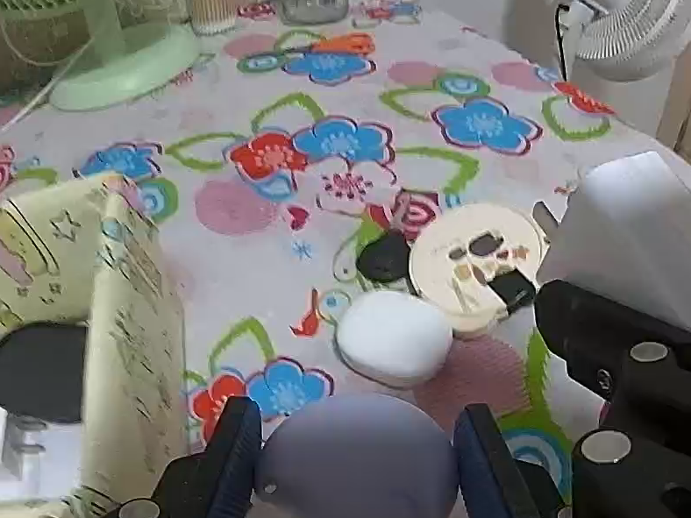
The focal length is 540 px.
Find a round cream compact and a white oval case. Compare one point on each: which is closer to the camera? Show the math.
Round cream compact: pixel (474, 264), depth: about 27.8 cm
White oval case: pixel (394, 338), depth: about 25.0 cm
Compare the depths: 25.0 < 27.8
Answer: white oval case
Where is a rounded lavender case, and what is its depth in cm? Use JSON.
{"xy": [361, 471], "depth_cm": 10.6}
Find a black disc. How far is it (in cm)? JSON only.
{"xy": [38, 371], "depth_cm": 22.9}
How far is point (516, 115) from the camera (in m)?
0.410
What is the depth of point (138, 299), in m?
0.197
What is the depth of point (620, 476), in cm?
6.1
